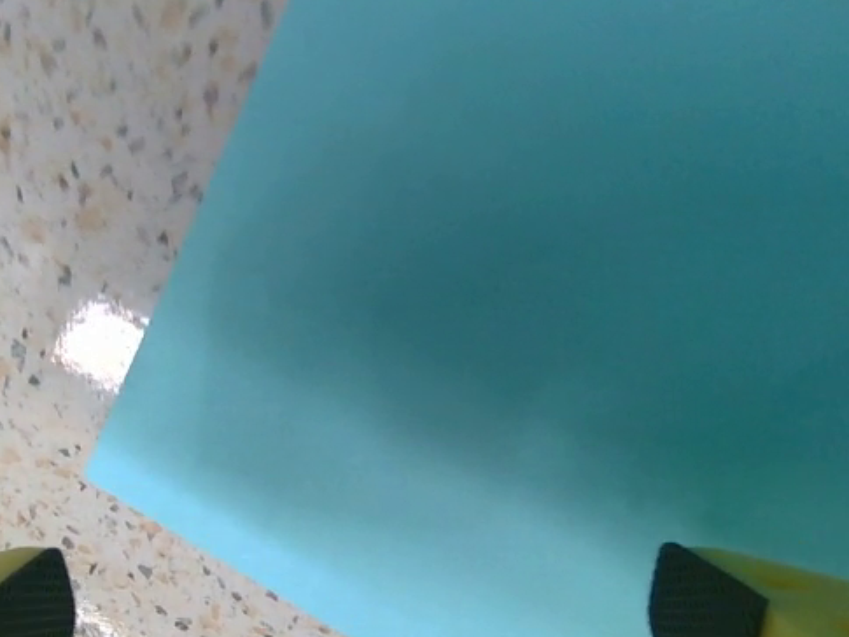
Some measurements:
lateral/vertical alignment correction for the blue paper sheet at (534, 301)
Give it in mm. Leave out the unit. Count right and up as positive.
(26, 30)

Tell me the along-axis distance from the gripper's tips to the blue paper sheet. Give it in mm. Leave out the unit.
26

